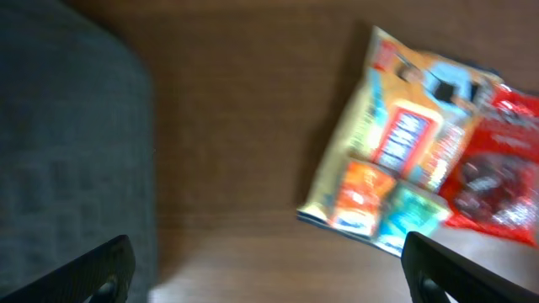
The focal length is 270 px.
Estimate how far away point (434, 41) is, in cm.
30.0
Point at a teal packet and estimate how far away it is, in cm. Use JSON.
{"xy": [416, 213], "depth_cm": 26.9}
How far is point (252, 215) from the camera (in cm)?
34.7
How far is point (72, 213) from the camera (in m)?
0.202
